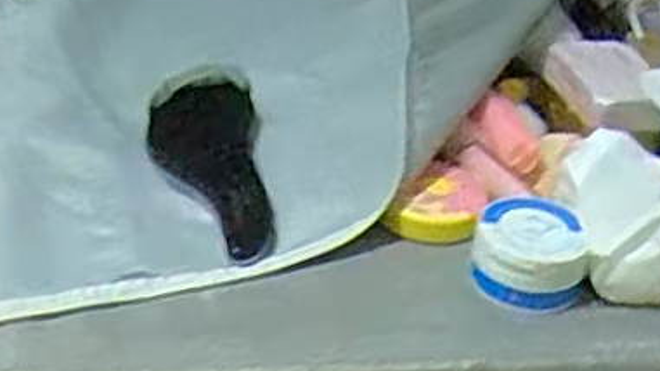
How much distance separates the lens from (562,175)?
0.655m

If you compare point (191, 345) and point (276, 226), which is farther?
point (276, 226)

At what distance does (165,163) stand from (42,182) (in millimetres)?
76

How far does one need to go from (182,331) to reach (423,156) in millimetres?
202

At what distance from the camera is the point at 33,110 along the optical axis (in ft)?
2.344

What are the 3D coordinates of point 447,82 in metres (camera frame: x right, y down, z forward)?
(0.082, -0.072, 0.712)

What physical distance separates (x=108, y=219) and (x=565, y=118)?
317mm

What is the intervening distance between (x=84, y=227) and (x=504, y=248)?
0.245 m

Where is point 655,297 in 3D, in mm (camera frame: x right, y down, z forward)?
(190, 65, 586)

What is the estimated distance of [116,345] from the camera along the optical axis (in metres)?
0.542

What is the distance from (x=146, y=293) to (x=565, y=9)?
16.60 inches

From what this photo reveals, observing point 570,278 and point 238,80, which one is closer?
point 570,278

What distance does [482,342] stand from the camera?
21.86 inches

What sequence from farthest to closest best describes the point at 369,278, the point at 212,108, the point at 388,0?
the point at 388,0 > the point at 212,108 > the point at 369,278

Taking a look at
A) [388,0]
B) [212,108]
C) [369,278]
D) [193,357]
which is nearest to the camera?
[193,357]

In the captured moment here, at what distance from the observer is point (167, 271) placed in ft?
1.934

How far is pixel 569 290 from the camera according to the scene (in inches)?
23.30

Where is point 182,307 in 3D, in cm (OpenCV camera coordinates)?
(-8.1, 6.7, 57.4)

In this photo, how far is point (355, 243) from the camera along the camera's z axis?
2.033 feet

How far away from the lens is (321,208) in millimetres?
647

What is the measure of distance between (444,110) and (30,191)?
0.269m

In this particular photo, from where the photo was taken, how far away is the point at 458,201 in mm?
656

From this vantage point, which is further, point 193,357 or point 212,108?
point 212,108
